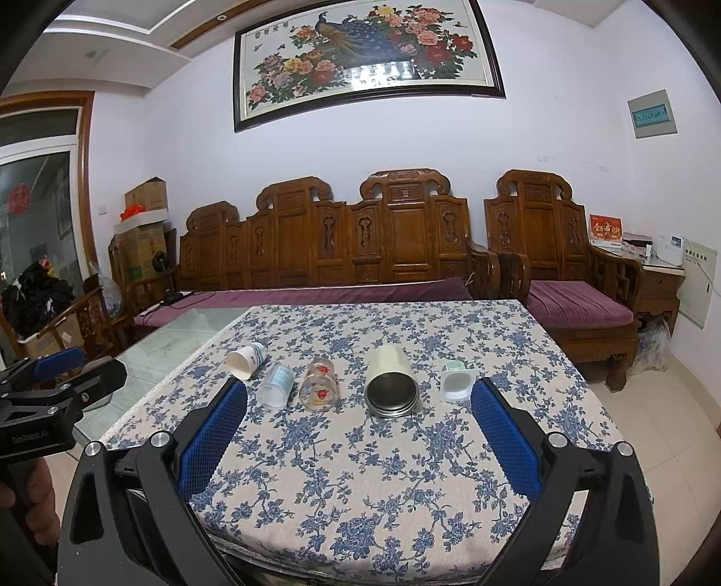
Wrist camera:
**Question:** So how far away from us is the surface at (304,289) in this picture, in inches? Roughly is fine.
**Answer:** 63 inches

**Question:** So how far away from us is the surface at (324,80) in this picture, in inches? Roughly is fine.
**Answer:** 53 inches

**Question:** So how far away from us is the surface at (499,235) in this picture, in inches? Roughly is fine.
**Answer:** 55 inches

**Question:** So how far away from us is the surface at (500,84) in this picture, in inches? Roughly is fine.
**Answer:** 44 inches

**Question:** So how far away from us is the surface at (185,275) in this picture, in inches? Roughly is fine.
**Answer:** 75 inches

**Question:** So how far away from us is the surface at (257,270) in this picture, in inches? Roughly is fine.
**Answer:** 69 inches

